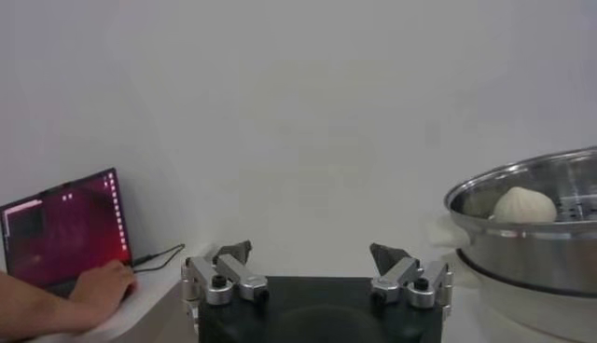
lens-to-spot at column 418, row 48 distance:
665 mm
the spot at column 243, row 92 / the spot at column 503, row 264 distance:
606 mm
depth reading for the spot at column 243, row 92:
728 mm
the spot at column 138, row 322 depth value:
456 mm
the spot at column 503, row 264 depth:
332 mm
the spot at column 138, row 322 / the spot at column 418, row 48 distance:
735 mm
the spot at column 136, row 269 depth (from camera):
714 mm
